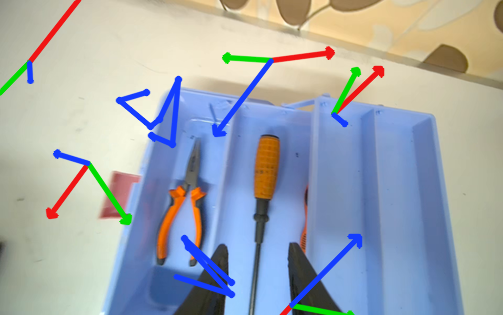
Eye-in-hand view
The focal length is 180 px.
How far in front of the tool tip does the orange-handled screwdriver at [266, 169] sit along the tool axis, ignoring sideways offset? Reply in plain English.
I'd say 0.097 m.
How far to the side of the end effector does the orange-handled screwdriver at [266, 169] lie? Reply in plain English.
From here, 0.012 m right.
